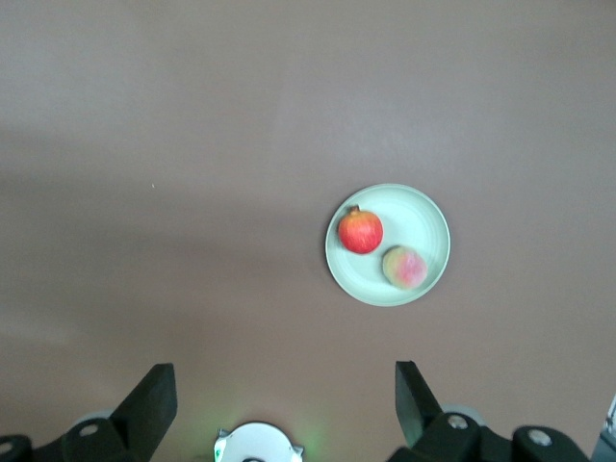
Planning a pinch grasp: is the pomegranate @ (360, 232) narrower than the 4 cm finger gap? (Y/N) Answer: N
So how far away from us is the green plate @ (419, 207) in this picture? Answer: 67.5 cm
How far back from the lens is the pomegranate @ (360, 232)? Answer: 61.9 cm
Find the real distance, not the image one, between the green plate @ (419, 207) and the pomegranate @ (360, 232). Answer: 13.5 cm
